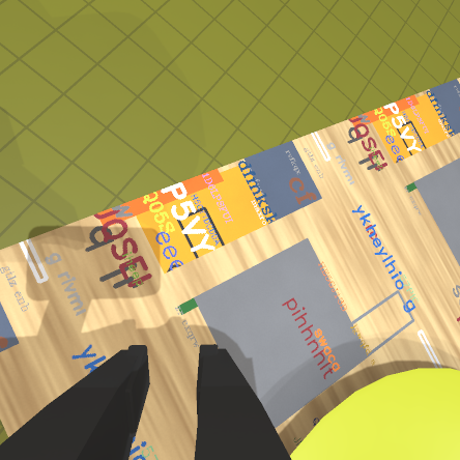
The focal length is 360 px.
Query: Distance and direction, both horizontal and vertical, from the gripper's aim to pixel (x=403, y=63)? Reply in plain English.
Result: 0.154 m to the right and 0.127 m up to line up with pixel (x=403, y=63).
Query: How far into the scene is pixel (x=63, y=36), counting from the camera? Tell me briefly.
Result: Roughly 0.185 m.
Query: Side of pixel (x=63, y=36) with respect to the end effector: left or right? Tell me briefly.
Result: Left, that's it.
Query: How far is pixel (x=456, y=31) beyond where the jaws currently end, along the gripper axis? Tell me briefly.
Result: About 0.243 m, forward only.
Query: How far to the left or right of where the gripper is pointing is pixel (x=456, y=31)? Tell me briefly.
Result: 0.214 m to the right, roughly.
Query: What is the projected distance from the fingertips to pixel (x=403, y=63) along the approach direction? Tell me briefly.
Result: Pixel (x=403, y=63): 0.200 m.
